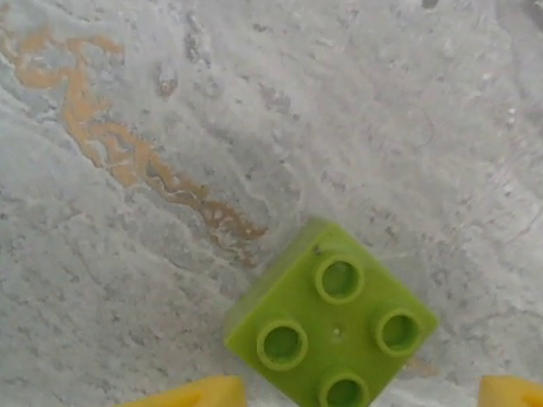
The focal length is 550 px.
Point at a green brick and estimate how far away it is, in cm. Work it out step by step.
Location: (328, 327)
Edge pixels: (266, 272), (391, 379)
Size in the image = sqrt((391 - 266)^2 + (379 - 272)^2) = 165 px
Actual size ≈ 3.4 cm
Distance = focal length * actual size / size in the image = 550 * 3.4 / 165 = 11.3 cm
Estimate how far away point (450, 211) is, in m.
0.133
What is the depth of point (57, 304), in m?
0.113
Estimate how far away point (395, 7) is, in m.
0.128
